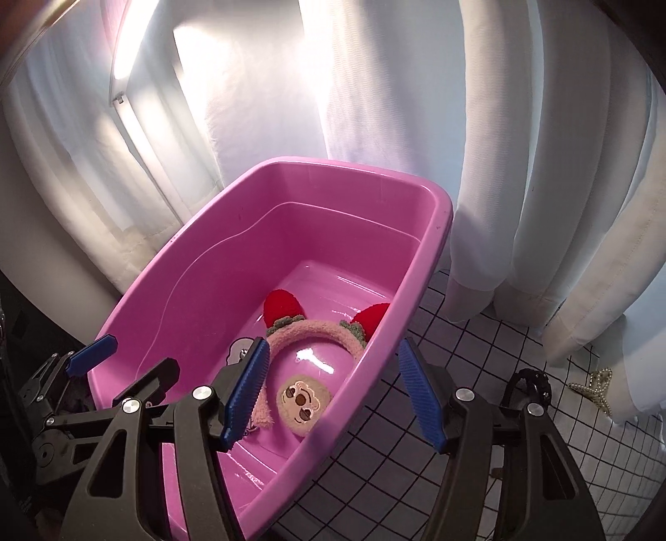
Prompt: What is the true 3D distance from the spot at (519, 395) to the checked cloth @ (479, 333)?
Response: approx. 10.8cm

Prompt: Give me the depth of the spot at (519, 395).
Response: approx. 24.7cm

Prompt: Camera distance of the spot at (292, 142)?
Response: approx. 34.0cm

